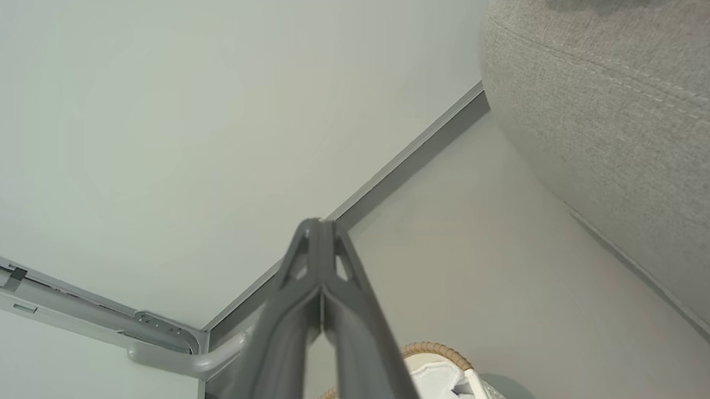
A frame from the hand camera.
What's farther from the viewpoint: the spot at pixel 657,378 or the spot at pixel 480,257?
the spot at pixel 480,257

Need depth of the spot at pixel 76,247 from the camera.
67.3 cm

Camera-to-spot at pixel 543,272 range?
53.0 cm

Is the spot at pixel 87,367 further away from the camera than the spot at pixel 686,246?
yes

